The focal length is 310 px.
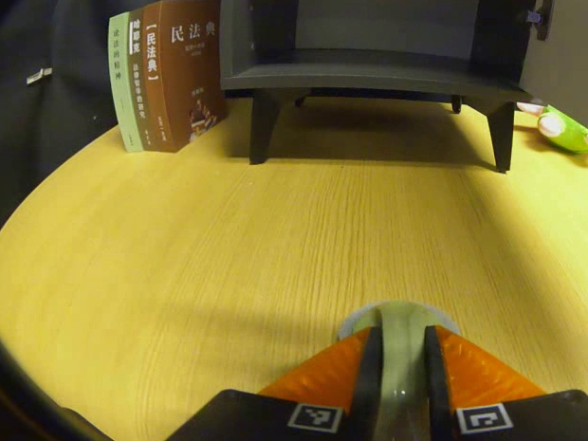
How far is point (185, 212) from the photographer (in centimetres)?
32.1

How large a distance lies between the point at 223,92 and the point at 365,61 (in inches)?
11.50

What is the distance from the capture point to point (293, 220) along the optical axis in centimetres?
29.2

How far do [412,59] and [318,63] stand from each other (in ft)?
0.497

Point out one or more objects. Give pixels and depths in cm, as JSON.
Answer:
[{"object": "cabinet", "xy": [377, 15], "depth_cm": 41.0}, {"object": "table", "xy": [197, 250], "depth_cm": 27.4}, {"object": "pale round cup", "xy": [397, 375], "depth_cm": 10.9}]

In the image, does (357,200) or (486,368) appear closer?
(486,368)

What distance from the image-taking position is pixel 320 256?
252 millimetres

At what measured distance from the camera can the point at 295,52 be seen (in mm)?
439

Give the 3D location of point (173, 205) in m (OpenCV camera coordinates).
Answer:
(-0.144, -0.015, 0.336)

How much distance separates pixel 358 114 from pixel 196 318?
45.5 cm

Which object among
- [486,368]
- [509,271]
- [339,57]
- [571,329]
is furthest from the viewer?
[339,57]

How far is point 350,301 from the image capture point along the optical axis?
212 millimetres

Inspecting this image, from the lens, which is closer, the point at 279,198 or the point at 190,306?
the point at 190,306

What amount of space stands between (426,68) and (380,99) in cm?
28.0

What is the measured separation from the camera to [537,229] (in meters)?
0.231

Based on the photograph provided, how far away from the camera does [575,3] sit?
10.5cm

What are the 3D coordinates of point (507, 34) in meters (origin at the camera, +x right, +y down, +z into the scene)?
(0.253, -0.276, 0.247)

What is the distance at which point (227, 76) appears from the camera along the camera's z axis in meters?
0.309
